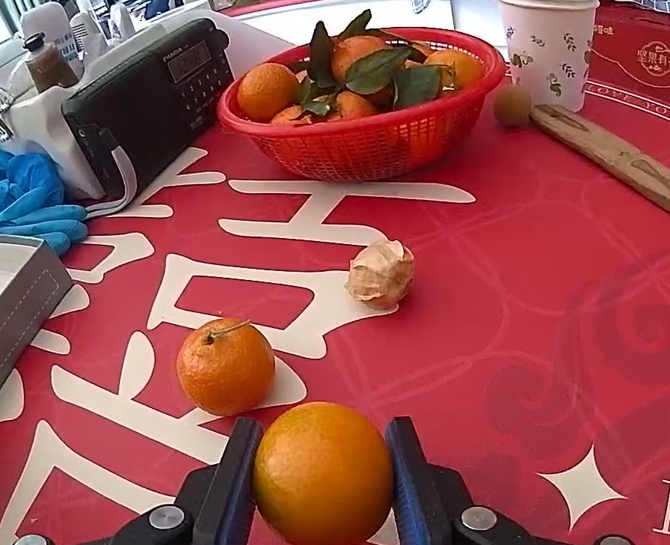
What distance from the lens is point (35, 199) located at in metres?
0.278

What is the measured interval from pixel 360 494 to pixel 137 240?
0.228 metres

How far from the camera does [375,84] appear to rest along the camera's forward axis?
0.218 meters

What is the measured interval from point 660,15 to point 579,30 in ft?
3.903

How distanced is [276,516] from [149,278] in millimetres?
177

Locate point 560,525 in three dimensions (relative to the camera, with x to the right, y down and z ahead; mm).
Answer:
(67, 72, 109)

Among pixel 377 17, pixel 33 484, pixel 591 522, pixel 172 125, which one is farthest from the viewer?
pixel 377 17

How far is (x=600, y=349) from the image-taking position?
0.148 meters

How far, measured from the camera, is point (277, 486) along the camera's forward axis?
0.293ft

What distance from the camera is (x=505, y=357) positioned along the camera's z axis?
0.510 feet

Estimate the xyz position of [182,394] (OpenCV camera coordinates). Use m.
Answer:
(-0.061, 0.049, 0.174)

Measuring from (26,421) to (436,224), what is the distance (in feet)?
0.730

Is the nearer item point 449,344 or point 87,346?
point 449,344

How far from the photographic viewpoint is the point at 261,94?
25.3 cm

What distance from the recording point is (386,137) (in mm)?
211

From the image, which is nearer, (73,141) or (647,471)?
(647,471)

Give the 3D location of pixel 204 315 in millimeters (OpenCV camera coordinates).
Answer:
(-60, 19, 204)

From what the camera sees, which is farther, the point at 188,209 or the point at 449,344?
the point at 188,209

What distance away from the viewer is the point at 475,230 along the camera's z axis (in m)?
0.207

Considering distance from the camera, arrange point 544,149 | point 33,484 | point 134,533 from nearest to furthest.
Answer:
point 134,533 < point 33,484 < point 544,149

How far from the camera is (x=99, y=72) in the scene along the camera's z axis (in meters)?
0.286

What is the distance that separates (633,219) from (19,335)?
32.8 cm

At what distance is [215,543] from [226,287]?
15.7cm
